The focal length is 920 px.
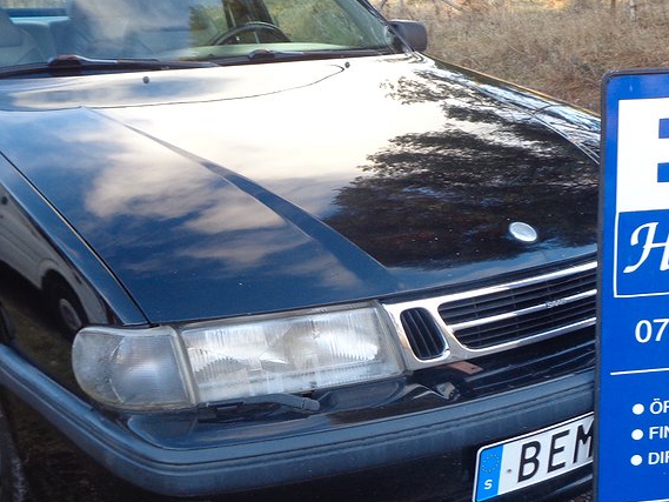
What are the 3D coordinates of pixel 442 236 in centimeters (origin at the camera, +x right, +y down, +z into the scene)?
(23, -3, 197)

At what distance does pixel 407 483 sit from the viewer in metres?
1.77

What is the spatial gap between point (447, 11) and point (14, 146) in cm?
1478

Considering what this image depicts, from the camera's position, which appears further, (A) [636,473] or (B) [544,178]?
(B) [544,178]

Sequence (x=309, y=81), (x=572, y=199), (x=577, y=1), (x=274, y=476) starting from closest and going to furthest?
(x=274, y=476), (x=572, y=199), (x=309, y=81), (x=577, y=1)

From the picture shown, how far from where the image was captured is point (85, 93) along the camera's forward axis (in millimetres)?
2769

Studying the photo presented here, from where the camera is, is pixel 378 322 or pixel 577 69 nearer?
pixel 378 322

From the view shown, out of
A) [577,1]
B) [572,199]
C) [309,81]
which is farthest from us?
[577,1]

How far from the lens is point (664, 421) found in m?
1.89

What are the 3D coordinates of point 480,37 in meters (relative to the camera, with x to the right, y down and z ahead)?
(1.90, -2.77, 12.20)

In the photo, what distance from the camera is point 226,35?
3.33 metres

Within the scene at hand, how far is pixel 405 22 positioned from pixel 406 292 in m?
2.30

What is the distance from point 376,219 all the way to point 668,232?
595mm

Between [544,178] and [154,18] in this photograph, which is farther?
[154,18]

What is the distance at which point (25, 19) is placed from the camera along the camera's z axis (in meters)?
3.11

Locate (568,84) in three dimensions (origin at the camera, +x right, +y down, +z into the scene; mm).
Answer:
(2409, -1711, 9628)

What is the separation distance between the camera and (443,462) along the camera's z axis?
1.78 m

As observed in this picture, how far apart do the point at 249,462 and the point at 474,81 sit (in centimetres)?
193

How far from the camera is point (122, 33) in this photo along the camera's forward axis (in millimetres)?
3172

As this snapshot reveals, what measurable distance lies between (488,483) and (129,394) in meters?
0.74

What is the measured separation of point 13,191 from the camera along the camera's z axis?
2.08 meters

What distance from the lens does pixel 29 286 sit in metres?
1.95

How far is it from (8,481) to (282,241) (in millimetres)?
947
